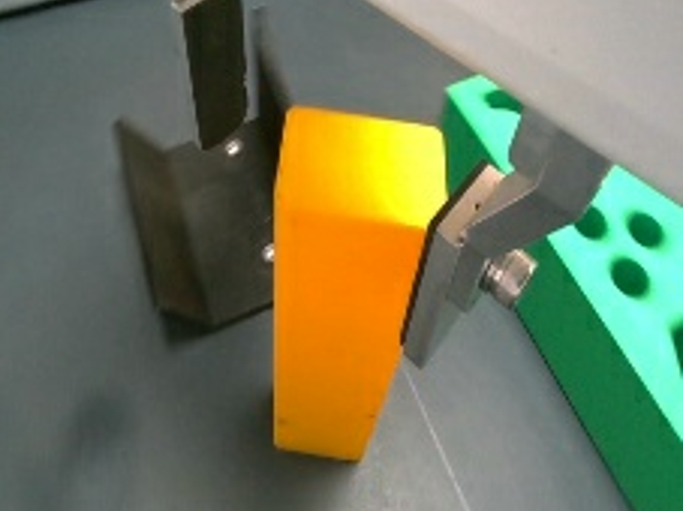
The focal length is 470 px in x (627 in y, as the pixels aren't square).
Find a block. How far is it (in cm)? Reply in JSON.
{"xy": [359, 199], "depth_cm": 13.4}
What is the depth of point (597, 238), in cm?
27.8
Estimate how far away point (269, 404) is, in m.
0.27
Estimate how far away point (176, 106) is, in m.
0.37
